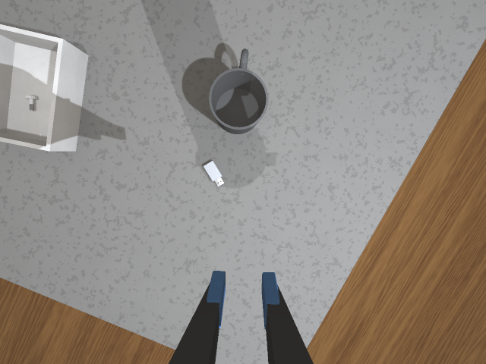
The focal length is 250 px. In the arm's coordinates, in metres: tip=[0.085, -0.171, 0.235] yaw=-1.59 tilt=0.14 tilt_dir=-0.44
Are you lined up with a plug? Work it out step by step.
Plug: pixel (214, 173)
Spot straight below the gripper: (236, 191)
Offset right in the image ~ -0.036 m
Offset up in the image ~ 0.031 m
Image right, in the arm's axes = (cos(yaw), sin(yaw)) = (cos(-1.59), sin(-1.59)) = (-0.019, -1.000)
Image up, in the arm's axes = (-sin(yaw), cos(yaw)) = (1.000, -0.019)
Move = offset right * image right + offset up * image up = -0.036 * (-0.019, -1.000) + 0.031 * (1.000, -0.019) = (0.032, 0.035) m
Goal = tip + move = (0.085, -0.171) + (0.032, 0.035) = (0.117, -0.136) m
Distance to move = sqrt(0.032**2 + 0.035**2) = 0.047 m
Lined up (within 0.02 m)? 0.047 >= 0.02, so no
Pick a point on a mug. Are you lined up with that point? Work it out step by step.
Mug: pixel (238, 98)
Spot straight below the gripper: (236, 191)
Offset right in the image ~ 0.002 m
Offset up in the image ~ 0.152 m
Image right, in the arm's axes = (cos(yaw), sin(yaw)) = (cos(-1.59), sin(-1.59)) = (-0.019, -1.000)
Image up, in the arm's axes = (-sin(yaw), cos(yaw)) = (1.000, -0.019)
Move = offset right * image right + offset up * image up = 0.002 * (-0.019, -1.000) + 0.152 * (1.000, -0.019) = (0.152, -0.005) m
Goal = tip + move = (0.085, -0.171) + (0.152, -0.005) = (0.237, -0.176) m
Distance to move = sqrt(0.152**2 + (-0.005)**2) = 0.152 m
Lined up (within 0.02 m)? 0.152 >= 0.02, so no
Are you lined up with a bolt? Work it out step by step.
Bolt: pixel (31, 101)
Spot straight below the gripper: (236, 191)
Offset right in the image ~ -0.313 m
Offset up in the image ~ 0.135 m
Image right, in the arm's axes = (cos(yaw), sin(yaw)) = (cos(-1.59), sin(-1.59)) = (-0.019, -1.000)
Image up, in the arm's axes = (-sin(yaw), cos(yaw)) = (1.000, -0.019)
Move = offset right * image right + offset up * image up = -0.313 * (-0.019, -1.000) + 0.135 * (1.000, -0.019) = (0.141, 0.310) m
Goal = tip + move = (0.085, -0.171) + (0.141, 0.310) = (0.226, 0.139) m
Distance to move = sqrt(0.141**2 + 0.310**2) = 0.341 m
Lined up (within 0.02 m)? 0.341 >= 0.02, so no
